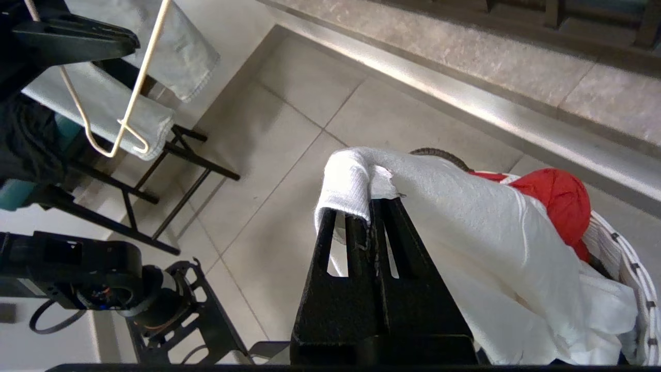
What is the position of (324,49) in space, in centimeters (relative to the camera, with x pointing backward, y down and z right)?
(-130.0, -53.0, -3.0)

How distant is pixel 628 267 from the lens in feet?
1.249

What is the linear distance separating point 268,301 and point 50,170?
706mm

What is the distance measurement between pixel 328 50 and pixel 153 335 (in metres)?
1.076

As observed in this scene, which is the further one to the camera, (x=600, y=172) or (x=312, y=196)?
(x=312, y=196)

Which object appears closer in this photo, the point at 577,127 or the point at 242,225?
the point at 577,127

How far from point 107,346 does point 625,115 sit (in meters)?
1.699

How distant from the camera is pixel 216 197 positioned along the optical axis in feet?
4.556

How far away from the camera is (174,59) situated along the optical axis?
2.816 ft

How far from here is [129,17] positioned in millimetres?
751

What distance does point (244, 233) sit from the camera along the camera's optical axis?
1226mm

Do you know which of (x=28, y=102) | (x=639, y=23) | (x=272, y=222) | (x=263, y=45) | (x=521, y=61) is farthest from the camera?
(x=263, y=45)

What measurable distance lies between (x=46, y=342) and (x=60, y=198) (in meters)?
0.551

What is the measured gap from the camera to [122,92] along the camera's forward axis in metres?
0.808

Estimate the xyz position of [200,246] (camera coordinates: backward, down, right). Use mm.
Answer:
(-1332, 236, -521)

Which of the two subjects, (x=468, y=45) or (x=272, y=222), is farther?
(x=272, y=222)

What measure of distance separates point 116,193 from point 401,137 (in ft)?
4.118

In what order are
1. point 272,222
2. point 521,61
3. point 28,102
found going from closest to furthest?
point 521,61, point 28,102, point 272,222

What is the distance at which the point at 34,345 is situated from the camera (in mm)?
1134

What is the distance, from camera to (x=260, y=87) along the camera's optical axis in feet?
4.881

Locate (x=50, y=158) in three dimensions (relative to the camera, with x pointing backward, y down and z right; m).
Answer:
(-0.891, -0.073, -0.750)

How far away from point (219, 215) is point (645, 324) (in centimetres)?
125.6

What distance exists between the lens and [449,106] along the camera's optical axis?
2.973ft
